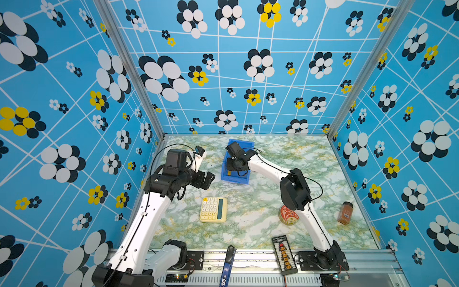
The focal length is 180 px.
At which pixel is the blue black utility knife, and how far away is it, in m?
(231, 250), 0.732 m
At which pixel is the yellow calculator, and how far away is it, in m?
(214, 209), 0.873 m
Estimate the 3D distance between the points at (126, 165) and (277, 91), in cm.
90.7
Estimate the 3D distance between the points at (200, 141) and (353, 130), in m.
0.938
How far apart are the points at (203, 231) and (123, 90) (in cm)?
78.6
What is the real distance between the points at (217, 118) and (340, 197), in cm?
85.4
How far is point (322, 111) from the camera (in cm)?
112.0
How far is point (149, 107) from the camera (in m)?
1.064
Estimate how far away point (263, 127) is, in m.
1.224
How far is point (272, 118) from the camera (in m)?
1.168
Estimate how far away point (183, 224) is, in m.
0.852
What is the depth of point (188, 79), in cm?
95.6
